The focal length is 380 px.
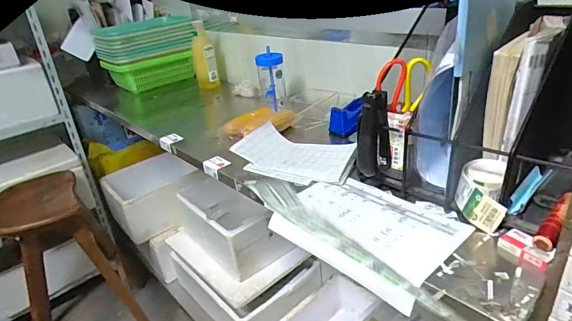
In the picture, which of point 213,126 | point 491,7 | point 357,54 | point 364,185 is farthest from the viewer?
point 213,126

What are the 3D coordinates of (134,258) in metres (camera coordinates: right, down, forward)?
(-0.786, 0.505, 1.983)

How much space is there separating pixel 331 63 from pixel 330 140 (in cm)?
23.8

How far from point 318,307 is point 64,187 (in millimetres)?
1042

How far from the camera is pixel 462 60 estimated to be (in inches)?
21.48

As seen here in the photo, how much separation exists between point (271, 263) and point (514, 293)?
0.955m

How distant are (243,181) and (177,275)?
0.997 meters

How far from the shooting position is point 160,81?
5.141 ft

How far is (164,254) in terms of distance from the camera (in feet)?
5.318

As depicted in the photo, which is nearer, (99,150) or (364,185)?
(364,185)

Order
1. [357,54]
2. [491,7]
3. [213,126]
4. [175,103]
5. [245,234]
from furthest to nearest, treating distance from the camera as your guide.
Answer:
[175,103]
[213,126]
[245,234]
[357,54]
[491,7]

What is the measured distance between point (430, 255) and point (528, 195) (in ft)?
0.650

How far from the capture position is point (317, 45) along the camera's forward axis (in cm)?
110.1

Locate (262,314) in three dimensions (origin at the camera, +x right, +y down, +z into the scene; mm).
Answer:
(-81, 534, 1330)

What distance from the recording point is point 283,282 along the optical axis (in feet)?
4.658

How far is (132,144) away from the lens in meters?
1.930

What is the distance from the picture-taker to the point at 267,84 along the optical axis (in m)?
1.092

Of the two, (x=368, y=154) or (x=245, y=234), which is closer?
(x=368, y=154)

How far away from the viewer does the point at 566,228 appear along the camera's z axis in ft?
1.504

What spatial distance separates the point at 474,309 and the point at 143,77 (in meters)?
1.389

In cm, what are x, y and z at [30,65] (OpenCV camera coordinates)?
(-119.3, -44.4, 178.9)

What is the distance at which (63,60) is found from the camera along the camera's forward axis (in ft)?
5.374
